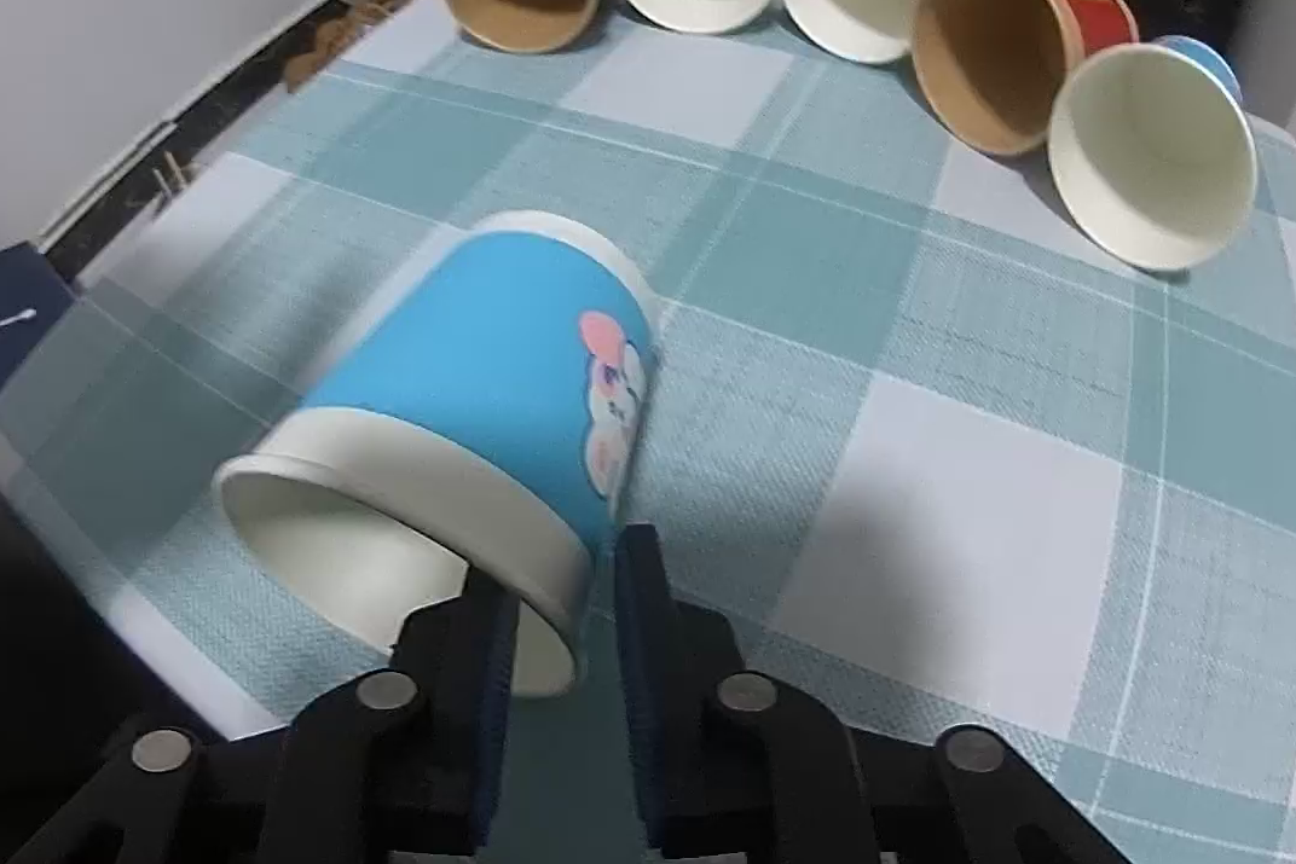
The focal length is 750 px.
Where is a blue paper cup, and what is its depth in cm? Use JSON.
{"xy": [478, 427], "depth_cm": 11.2}
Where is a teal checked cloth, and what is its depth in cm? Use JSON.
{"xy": [961, 464], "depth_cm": 16.1}
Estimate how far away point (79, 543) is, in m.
0.17
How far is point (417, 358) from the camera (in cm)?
12.0
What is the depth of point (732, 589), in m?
0.15
